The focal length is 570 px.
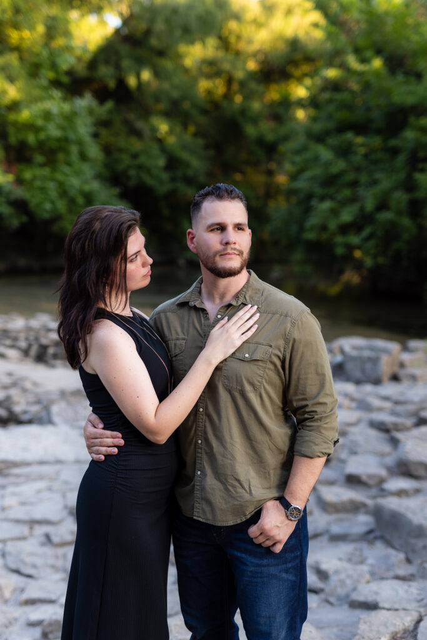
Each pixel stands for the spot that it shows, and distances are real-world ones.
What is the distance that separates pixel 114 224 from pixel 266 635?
169 cm

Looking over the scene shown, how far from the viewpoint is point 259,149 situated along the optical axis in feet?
108

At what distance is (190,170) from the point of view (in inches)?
1193

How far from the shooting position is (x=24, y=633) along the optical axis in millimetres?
3275

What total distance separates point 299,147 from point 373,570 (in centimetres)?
1686

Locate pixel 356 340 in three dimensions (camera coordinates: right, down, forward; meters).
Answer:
(2.61, 0.38, 10.47)

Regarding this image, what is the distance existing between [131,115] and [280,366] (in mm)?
28922

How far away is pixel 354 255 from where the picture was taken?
18062 mm

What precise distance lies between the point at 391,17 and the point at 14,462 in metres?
15.2

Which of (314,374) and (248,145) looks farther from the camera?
(248,145)

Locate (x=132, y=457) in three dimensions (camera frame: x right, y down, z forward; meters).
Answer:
(-0.32, 0.54, 2.26)

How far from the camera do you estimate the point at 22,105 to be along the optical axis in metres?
20.0

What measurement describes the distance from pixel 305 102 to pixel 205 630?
19297 millimetres

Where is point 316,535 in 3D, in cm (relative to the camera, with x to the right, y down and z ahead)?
(78, 164, 438)

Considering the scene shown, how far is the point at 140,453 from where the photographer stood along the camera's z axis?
2271 millimetres

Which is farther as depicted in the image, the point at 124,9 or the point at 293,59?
the point at 293,59

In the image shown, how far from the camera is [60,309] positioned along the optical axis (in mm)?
2391

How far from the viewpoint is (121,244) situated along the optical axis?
7.62 ft

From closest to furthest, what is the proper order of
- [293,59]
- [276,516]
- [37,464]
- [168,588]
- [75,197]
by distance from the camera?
1. [276,516]
2. [168,588]
3. [37,464]
4. [75,197]
5. [293,59]

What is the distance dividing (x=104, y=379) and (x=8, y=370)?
7.64 meters

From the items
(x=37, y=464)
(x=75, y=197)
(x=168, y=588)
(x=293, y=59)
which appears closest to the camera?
(x=168, y=588)

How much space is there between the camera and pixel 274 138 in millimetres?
31406

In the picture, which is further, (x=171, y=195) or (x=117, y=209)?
(x=171, y=195)
